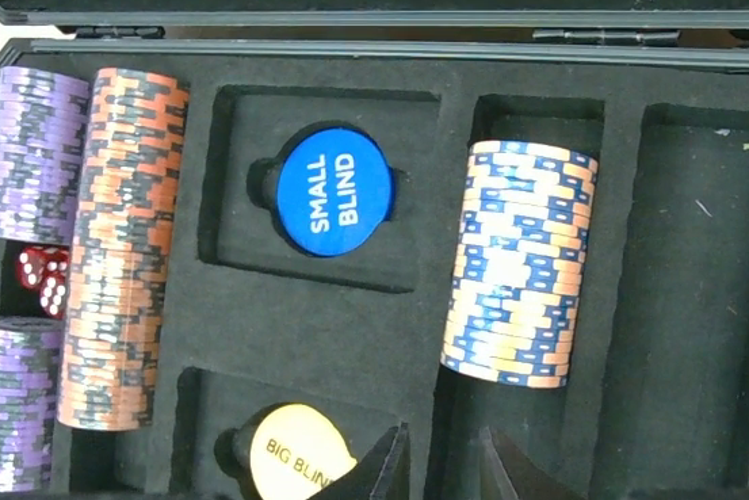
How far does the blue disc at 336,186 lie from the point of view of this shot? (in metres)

0.22 m

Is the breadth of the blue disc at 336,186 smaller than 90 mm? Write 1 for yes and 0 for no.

1

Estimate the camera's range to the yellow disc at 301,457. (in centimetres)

23 cm

